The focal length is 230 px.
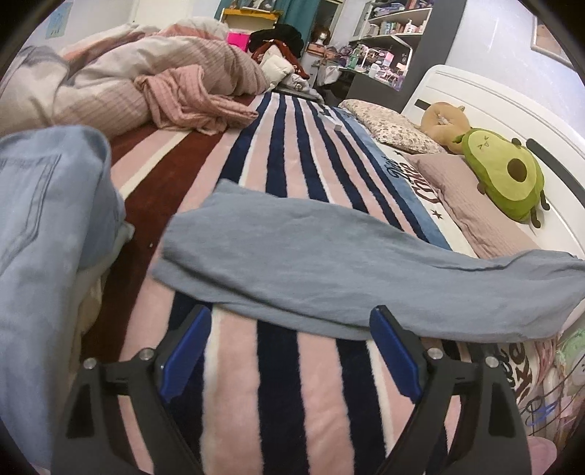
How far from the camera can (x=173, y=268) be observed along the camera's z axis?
0.178 meters

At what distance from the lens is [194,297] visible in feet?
0.560

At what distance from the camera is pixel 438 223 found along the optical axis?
42.3 centimetres

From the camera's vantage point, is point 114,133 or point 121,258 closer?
point 121,258

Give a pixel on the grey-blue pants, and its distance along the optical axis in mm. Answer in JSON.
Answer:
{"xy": [329, 263], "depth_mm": 229}

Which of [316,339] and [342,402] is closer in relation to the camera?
[342,402]

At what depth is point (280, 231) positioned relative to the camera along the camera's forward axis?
23.2cm

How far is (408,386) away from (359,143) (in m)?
0.740

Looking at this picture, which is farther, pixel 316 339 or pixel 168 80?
pixel 168 80

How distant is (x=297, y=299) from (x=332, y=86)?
1843 millimetres

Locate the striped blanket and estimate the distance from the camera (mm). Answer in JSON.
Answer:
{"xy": [278, 395], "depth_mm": 136}

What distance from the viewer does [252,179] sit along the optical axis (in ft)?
1.073

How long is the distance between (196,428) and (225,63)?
0.818 metres

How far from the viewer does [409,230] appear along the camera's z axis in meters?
0.361

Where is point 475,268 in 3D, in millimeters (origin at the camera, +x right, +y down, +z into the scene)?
(285, 34, 259)

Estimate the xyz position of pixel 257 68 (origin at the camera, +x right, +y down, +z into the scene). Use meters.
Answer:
(-0.141, -0.739, 0.706)

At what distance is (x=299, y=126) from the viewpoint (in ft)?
2.026

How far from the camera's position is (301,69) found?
1465mm

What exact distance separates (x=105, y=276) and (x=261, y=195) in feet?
0.684
